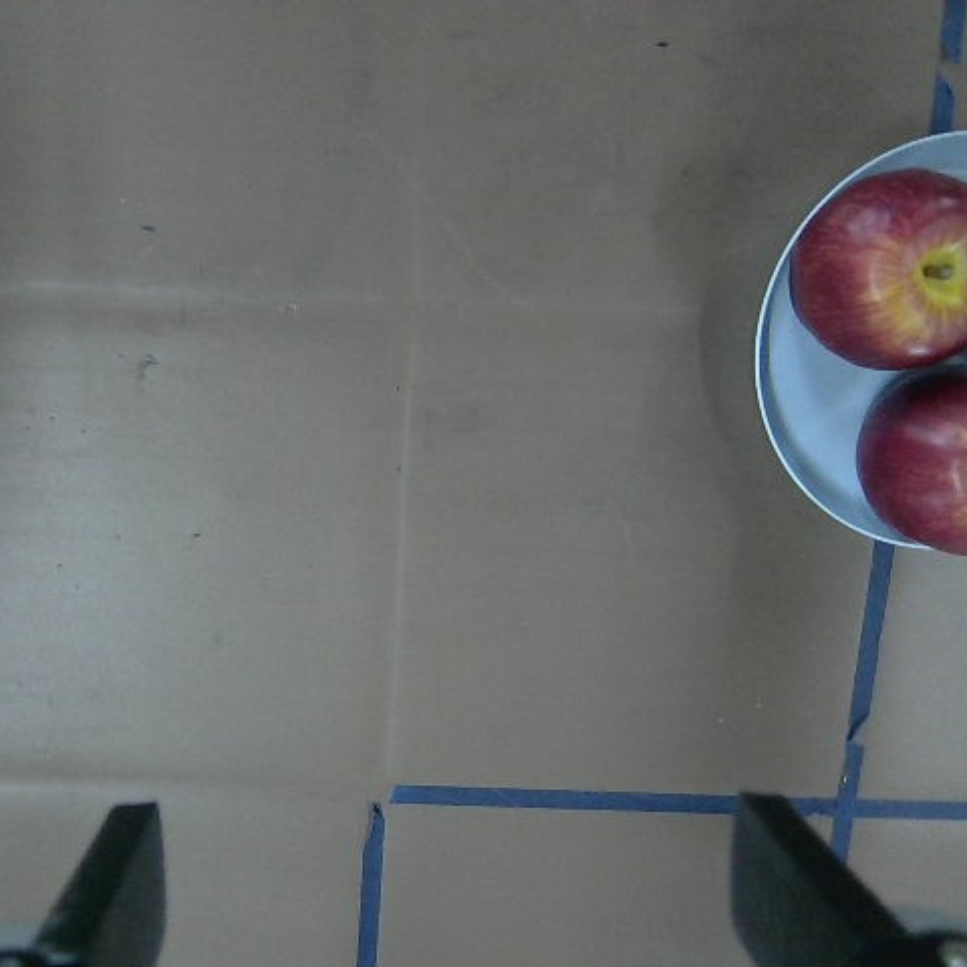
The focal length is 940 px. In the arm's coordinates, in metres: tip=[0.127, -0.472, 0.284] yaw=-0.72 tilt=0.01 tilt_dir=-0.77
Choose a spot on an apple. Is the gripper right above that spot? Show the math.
Apple: at (903, 260)
Where the gripper would land: (394, 538)
Error right in the picture ≈ 0.195 m
Error up in the picture ≈ 0.115 m
Picture right, in the arm's axes = (cos(yaw), sin(yaw)) = (cos(-0.72), sin(-0.72)) = (0.752, -0.659)
Picture up, in the arm's axes = (-sin(yaw), cos(yaw)) = (0.659, 0.752)
Move = error right × picture right + error up × picture up = 0.195 × (0.752, -0.659) + 0.115 × (0.659, 0.752) = (0.222, -0.042) m
New position = tip + move = (0.127, -0.472) + (0.222, -0.042) = (0.349, -0.514) m
Distance to move = √(0.222² + (-0.042)²) = 0.226 m
Lined up (within 0.02 m)? 0.226 ≥ 0.02, so no
